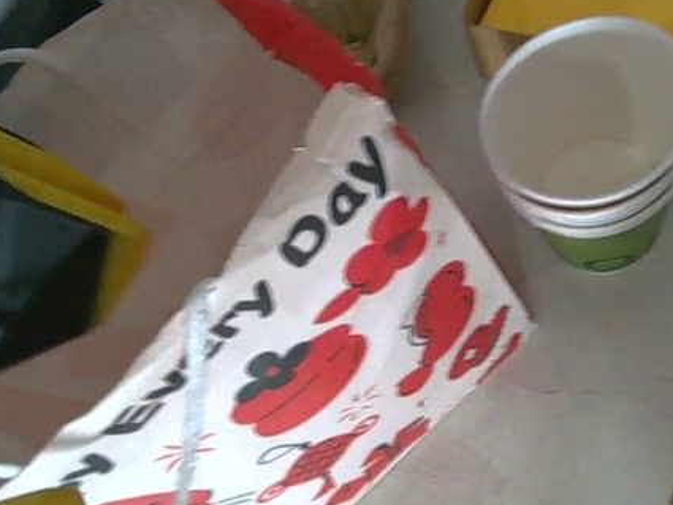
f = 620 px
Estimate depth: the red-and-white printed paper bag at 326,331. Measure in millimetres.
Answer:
211 mm or so.
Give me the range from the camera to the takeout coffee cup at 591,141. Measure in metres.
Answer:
That's 0.338 m.
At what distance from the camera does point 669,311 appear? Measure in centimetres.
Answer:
Somewhere near 34.7 cm.
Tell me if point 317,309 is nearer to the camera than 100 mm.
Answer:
nope
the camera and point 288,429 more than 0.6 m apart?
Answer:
nope
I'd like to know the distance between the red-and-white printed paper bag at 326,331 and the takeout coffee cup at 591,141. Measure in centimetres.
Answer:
It comes to 21.0 cm.
